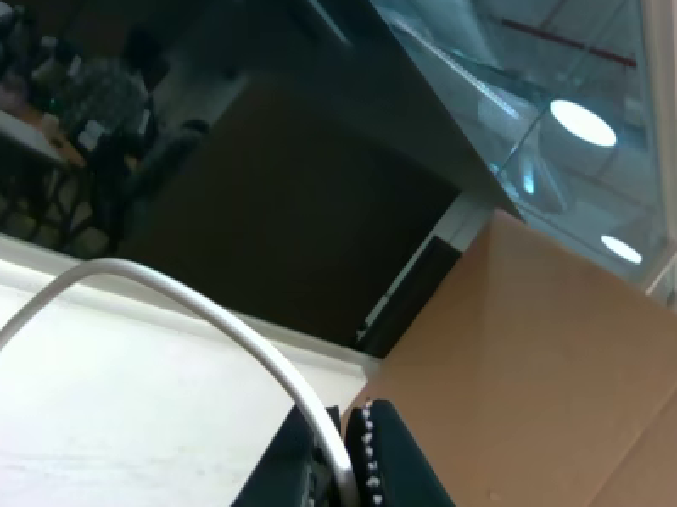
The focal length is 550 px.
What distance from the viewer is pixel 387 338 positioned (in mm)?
1067

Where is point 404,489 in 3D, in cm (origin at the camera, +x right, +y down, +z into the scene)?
(0.8, 2.8, 6.5)

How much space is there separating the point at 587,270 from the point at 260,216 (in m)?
0.57

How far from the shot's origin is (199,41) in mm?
556

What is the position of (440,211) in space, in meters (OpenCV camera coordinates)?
(0.191, -0.080, 1.033)

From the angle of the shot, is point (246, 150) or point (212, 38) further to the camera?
point (246, 150)

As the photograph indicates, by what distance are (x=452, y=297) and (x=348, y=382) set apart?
0.25 metres

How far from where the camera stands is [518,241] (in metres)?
1.01

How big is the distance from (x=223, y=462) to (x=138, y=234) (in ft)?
1.45

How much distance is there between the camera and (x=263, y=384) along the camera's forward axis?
2.792ft

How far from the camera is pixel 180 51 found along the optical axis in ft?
1.80

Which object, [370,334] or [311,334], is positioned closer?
[311,334]

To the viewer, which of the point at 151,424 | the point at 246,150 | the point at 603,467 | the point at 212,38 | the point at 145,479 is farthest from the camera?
the point at 603,467

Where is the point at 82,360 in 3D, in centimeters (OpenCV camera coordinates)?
(-27.8, 11.6, 60.2)

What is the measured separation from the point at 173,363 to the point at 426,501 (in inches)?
26.71

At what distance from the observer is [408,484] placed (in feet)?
0.22

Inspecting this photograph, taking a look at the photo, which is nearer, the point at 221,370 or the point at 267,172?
the point at 267,172

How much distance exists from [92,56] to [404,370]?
0.75 metres

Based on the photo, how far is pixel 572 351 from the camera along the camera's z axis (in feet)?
2.97

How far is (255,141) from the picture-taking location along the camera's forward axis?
0.67 metres

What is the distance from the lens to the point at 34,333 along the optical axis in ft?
1.79

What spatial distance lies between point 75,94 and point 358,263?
545mm

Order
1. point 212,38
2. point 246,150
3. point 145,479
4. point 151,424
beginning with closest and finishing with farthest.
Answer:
point 212,38, point 246,150, point 151,424, point 145,479
